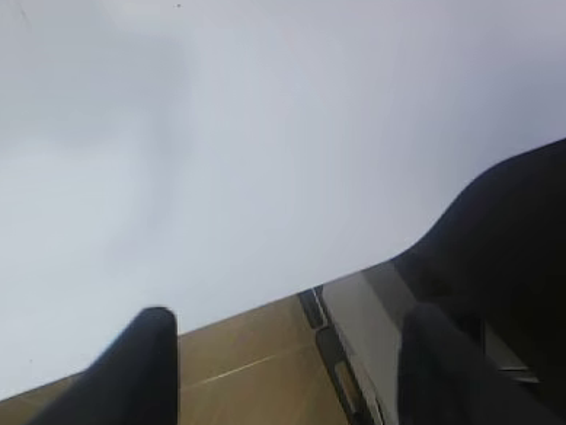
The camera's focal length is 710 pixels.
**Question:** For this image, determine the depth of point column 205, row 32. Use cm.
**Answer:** Around 27.7 cm.

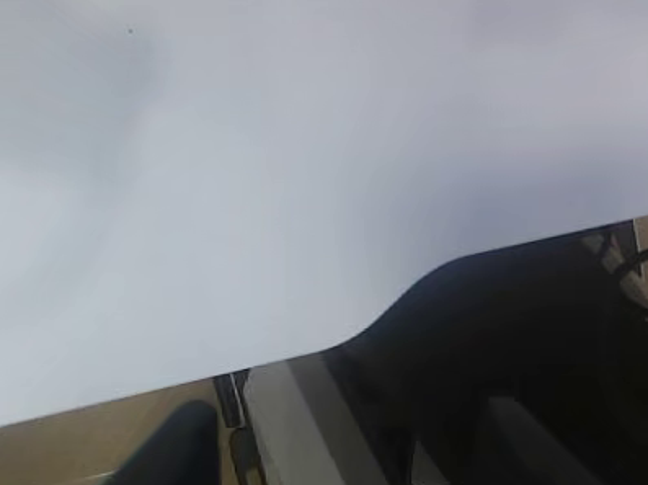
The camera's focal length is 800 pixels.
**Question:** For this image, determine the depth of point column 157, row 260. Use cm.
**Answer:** Around 29.2 cm.

